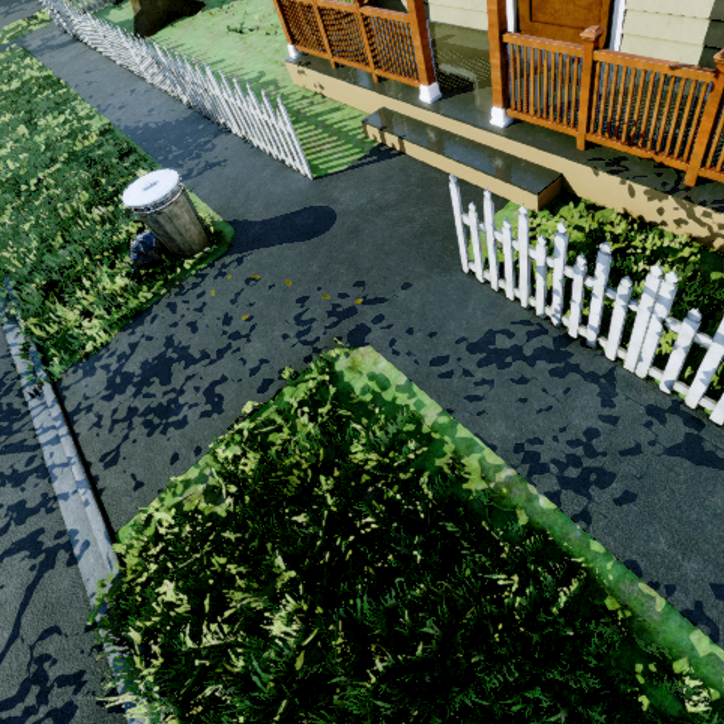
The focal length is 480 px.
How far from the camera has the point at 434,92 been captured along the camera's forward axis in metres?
5.77

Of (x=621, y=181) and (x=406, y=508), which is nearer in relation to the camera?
(x=406, y=508)

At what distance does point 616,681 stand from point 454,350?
2.48 m

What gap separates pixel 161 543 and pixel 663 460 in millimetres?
3750

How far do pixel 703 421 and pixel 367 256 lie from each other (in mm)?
3449

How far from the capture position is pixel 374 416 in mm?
4075

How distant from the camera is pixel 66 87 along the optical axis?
37.5ft

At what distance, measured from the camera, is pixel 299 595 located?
3.50m

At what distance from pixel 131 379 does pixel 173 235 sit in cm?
171

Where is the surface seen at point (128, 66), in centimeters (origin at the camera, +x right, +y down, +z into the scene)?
(-529, -676, 1097)

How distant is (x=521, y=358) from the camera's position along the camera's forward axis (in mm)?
3958

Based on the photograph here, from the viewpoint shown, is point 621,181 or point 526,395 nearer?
point 526,395

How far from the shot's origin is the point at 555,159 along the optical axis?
4672 mm

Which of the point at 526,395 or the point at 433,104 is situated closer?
the point at 526,395

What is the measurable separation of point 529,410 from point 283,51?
8.95m

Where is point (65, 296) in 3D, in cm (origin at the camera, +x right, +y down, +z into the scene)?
(-368, -84, 627)

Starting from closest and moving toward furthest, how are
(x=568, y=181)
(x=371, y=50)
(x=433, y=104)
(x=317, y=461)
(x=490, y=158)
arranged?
(x=317, y=461), (x=568, y=181), (x=490, y=158), (x=433, y=104), (x=371, y=50)

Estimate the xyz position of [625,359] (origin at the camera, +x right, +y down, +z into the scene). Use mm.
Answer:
(2042, -23, 3572)

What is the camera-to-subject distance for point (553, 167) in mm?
4756

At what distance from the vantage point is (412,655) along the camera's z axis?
2963 millimetres

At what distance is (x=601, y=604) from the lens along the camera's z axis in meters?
2.89

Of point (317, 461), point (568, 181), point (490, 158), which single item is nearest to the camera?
point (317, 461)

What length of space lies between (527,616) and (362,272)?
11.3ft
